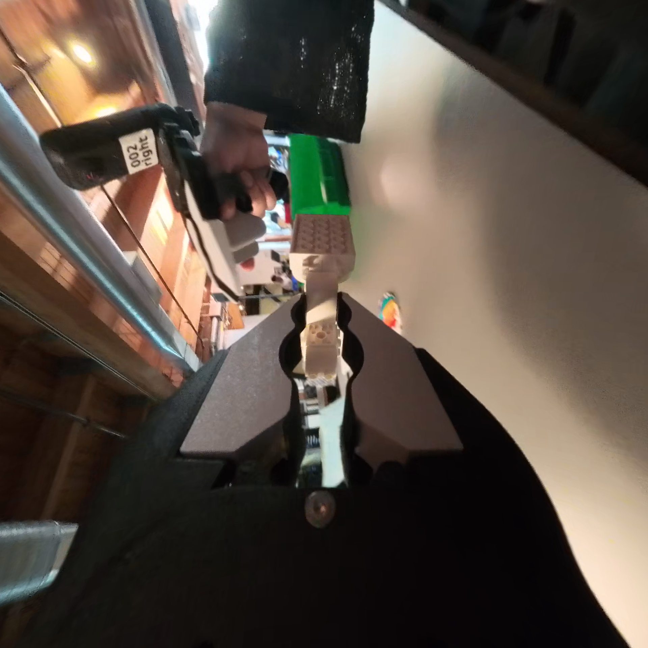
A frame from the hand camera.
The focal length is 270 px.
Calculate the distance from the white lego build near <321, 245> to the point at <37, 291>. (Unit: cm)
My estimate is 306.8 centimeters.
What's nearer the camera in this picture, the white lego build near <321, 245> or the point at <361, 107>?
The white lego build near <321, 245> is the nearer one.
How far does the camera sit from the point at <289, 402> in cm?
I'd say 7.5 centimeters.
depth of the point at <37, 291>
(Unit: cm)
Close to 217.1 centimeters.
